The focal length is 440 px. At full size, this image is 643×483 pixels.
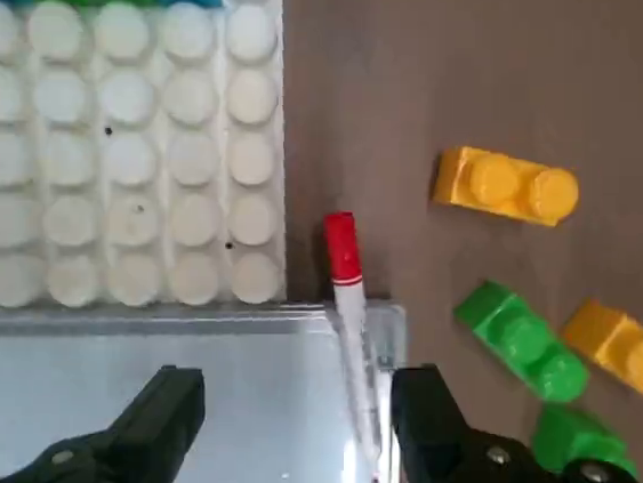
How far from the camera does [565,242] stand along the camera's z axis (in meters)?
0.277

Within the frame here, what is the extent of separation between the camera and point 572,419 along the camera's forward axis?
0.271 meters

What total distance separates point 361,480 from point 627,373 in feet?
0.532

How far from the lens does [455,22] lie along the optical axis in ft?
0.846

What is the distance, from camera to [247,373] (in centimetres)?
25.2

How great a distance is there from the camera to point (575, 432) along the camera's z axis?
258 millimetres

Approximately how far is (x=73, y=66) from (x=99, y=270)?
0.104 m

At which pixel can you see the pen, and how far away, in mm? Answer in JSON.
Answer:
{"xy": [350, 336], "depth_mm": 245}

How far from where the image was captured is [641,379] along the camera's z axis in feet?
0.777

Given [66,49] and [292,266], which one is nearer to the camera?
[66,49]

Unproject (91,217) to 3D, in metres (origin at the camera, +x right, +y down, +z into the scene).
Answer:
(-0.118, -0.012, 0.228)

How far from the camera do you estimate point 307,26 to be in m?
0.255

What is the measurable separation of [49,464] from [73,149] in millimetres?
177

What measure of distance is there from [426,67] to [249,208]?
136 mm

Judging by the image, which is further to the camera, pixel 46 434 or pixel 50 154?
pixel 46 434

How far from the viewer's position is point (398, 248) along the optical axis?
0.897 ft

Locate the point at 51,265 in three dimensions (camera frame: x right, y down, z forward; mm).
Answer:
(-141, 13, 232)
